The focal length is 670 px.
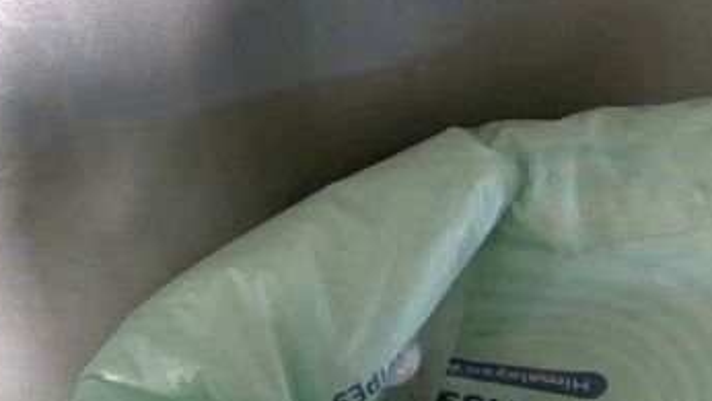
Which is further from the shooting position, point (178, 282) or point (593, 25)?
point (593, 25)

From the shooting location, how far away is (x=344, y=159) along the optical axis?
3.72 inches

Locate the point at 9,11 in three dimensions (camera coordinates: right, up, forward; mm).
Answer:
(-38, 21, 71)

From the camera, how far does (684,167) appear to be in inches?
3.26

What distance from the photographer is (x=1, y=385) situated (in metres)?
0.095

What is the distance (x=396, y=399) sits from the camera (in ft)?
0.250

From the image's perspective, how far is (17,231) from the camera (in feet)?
0.276

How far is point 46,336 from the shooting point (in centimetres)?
9.3

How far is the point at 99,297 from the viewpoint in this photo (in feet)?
0.305

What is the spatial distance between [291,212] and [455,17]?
35 millimetres

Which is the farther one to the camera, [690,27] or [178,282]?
[690,27]

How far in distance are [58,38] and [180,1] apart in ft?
0.047

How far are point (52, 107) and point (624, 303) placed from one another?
74 millimetres

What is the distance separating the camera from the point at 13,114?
0.253 ft

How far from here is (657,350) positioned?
88 millimetres

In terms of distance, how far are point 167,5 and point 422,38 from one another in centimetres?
3.3

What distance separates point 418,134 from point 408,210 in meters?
0.023

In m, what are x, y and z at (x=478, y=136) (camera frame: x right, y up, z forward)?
(0.016, 0.008, 0.086)

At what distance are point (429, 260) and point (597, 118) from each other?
0.029m

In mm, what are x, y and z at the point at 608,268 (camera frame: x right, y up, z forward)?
(31, -8, 83)
